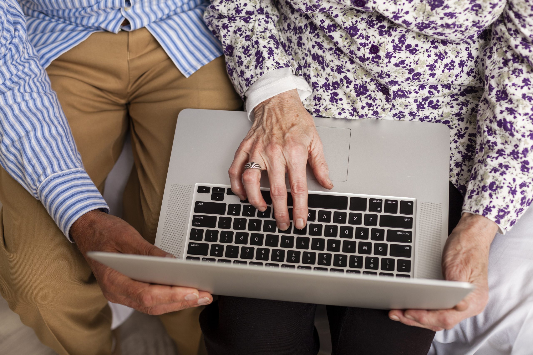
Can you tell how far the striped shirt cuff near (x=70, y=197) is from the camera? The image puts the striped shirt cuff near (x=70, y=197) at a depth of 28.2 inches.
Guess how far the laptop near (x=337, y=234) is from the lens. The laptop near (x=337, y=234) is at a depth of 26.3 inches.
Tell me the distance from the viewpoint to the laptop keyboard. From where the picture was taken, the laptop keyboard is about 26.3 inches away.
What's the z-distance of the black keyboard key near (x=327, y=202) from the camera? The black keyboard key near (x=327, y=202) is at a depth of 26.9 inches.
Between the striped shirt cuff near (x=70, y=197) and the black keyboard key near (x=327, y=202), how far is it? The striped shirt cuff near (x=70, y=197) lies at a distance from the black keyboard key near (x=327, y=202) of about 12.3 inches.
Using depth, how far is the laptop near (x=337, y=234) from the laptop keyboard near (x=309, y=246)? The distance from the laptop near (x=337, y=234) to the laptop keyboard near (x=309, y=246) is 1.3 inches.
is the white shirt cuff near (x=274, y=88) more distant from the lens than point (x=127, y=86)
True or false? False
